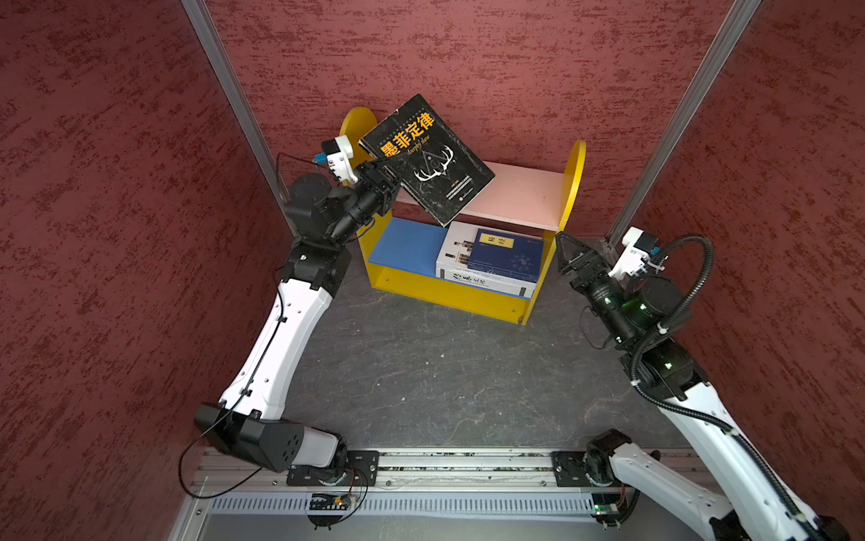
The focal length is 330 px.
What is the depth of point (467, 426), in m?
0.82
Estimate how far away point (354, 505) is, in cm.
70.8
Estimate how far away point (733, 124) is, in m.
0.78
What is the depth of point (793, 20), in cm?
64.4
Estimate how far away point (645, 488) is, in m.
0.58
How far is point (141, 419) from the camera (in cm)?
60.5
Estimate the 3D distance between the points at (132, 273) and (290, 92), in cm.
58.0
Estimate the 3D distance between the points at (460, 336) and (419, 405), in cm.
23.2
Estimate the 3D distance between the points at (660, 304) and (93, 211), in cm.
87.0
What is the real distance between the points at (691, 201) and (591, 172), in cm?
29.1
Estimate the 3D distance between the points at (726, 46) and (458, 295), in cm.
89.4
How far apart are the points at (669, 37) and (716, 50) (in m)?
0.12
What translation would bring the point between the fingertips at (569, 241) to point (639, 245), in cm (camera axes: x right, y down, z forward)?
8.0, 1.4, -8.9
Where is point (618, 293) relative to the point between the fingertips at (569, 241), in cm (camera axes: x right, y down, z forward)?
4.4, 9.1, -9.3
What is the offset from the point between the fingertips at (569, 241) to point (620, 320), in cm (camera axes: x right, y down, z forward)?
3.8, 13.2, -10.9
